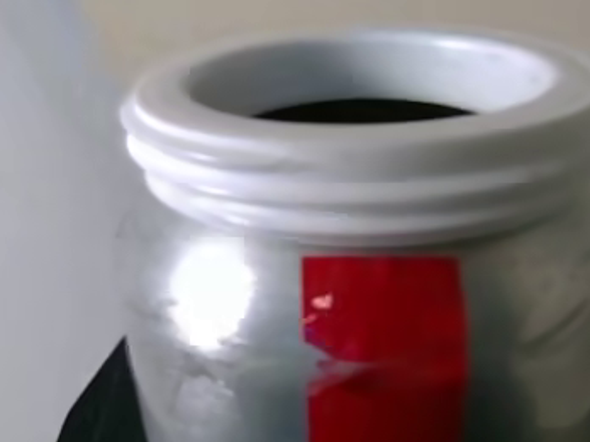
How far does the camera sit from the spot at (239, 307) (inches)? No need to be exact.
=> 3in
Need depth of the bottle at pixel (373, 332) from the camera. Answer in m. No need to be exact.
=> 0.06m
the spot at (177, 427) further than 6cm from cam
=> yep
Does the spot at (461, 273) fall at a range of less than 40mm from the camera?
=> nope
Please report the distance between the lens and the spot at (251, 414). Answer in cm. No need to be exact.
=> 7cm
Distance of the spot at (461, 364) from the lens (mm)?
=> 64mm
